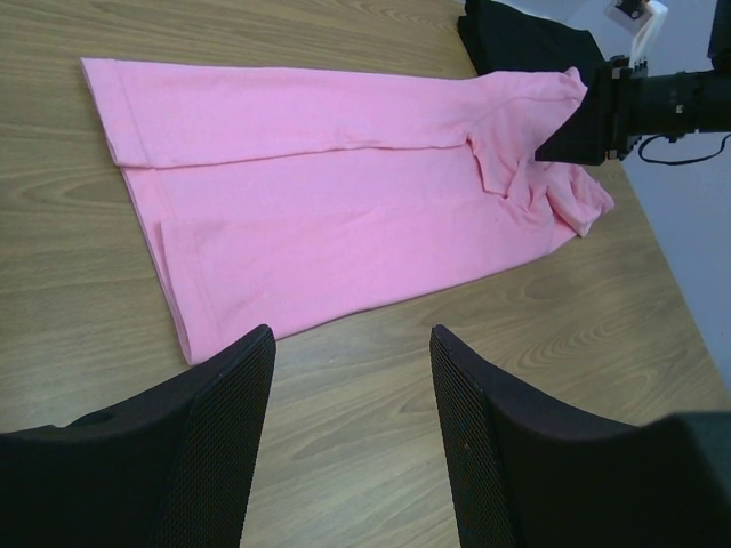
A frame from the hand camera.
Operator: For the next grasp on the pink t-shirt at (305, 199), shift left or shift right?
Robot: Left
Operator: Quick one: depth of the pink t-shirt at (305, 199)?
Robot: 39.5 cm
